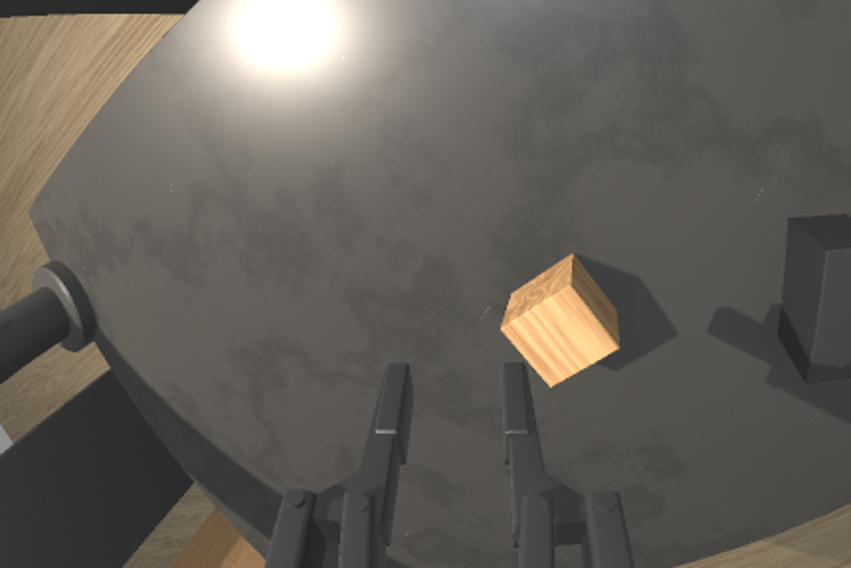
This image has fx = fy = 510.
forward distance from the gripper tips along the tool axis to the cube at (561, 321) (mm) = 78
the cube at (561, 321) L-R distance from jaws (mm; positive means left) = -44
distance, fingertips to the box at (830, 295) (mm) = 174
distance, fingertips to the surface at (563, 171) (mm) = 140
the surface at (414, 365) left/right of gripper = left
